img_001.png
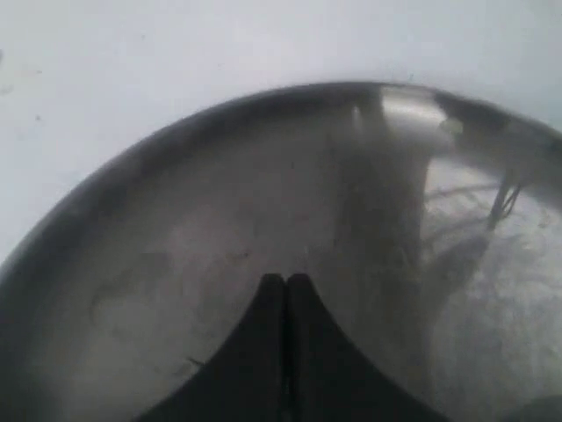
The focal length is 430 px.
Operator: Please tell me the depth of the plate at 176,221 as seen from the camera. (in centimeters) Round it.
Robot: It's about 15 cm away.
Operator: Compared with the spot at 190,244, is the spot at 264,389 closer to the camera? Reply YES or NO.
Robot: YES.
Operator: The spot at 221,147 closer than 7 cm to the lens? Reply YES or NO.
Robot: NO.
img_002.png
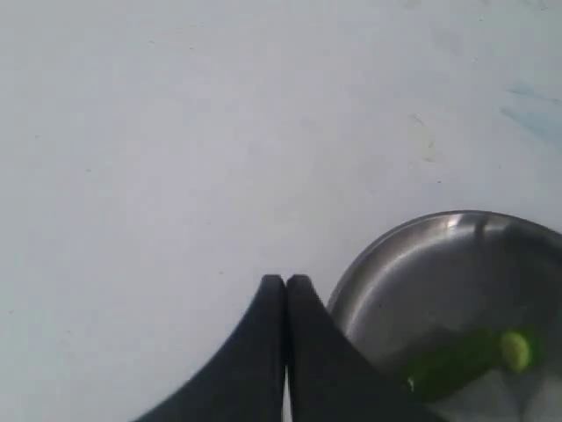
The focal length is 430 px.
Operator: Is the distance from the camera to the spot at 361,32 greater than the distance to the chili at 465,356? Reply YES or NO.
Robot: YES.
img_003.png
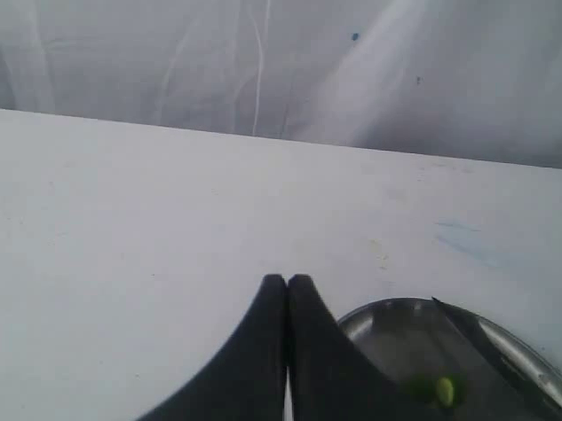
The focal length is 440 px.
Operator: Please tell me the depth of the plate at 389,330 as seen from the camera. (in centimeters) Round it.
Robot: Roughly 42 cm from the viewpoint.
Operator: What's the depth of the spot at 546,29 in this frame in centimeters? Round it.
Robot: Depth: 65 cm.
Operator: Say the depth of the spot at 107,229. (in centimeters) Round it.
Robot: The spot at 107,229 sits about 47 cm away.
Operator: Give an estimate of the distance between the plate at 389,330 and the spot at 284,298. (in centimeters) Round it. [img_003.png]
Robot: I'd say 35 cm.
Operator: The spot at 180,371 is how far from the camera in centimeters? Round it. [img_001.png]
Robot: Close to 13 cm.
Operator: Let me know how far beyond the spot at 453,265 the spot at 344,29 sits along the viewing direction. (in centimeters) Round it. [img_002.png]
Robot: Roughly 11 cm.
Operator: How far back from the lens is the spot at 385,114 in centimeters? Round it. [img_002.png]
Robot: Depth: 36 cm.
